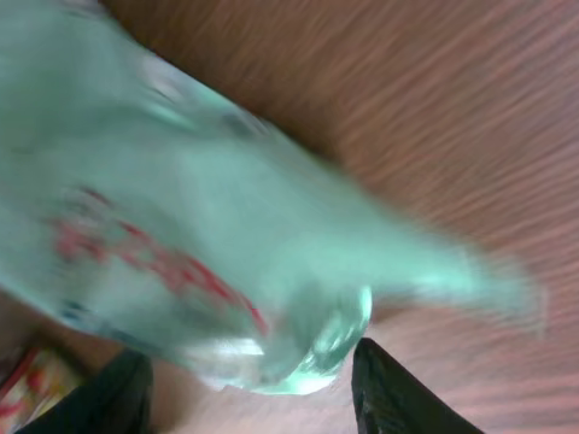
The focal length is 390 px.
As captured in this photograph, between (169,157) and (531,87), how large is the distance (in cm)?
6.7

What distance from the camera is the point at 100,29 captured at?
7.5 cm

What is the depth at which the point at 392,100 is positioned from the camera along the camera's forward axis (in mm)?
71

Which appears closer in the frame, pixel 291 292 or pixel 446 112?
pixel 446 112

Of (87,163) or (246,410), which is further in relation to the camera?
(246,410)

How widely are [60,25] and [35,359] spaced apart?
0.412 ft

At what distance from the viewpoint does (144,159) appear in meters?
0.084

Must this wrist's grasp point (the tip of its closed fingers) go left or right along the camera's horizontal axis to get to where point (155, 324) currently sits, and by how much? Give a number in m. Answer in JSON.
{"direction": "left", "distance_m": 0.026}

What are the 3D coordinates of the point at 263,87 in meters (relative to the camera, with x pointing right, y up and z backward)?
(-0.005, 0.025, -0.076)

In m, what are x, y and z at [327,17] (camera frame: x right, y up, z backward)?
(0.006, 0.034, -0.066)

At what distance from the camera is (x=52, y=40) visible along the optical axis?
0.076 m

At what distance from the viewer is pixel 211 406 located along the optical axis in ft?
0.516

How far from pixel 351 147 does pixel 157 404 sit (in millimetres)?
154

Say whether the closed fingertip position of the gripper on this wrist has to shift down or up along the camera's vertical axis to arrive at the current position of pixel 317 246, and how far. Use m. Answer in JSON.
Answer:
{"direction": "up", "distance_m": 0.028}

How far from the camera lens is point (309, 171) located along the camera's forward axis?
0.082 metres

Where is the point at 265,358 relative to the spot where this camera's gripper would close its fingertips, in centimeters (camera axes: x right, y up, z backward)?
(0.4, -0.2, -0.7)

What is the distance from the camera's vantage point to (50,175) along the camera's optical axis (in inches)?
3.48

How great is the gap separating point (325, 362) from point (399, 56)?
7.4 cm

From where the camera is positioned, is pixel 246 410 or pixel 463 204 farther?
pixel 246 410

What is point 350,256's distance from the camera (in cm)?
9.0

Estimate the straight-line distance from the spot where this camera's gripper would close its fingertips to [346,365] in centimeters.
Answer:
3.5

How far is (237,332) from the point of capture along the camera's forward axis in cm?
9.9

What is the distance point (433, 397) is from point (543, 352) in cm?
4.1

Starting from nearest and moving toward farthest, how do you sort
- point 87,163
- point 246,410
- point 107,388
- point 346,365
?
point 107,388 < point 87,163 < point 346,365 < point 246,410

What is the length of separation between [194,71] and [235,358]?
0.235ft

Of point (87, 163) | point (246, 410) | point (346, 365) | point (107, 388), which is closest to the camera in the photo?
point (107, 388)

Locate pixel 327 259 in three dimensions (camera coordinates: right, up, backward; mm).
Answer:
(8, -10, -91)
